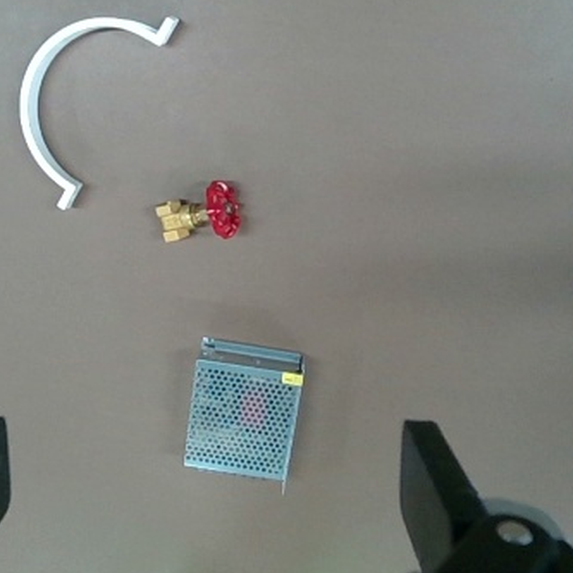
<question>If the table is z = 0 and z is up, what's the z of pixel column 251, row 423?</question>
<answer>30 mm</answer>
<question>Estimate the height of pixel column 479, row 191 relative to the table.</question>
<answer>0 mm</answer>
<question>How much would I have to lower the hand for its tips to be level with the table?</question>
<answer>460 mm</answer>
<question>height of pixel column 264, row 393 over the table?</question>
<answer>33 mm</answer>
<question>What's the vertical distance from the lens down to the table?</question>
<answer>610 mm</answer>
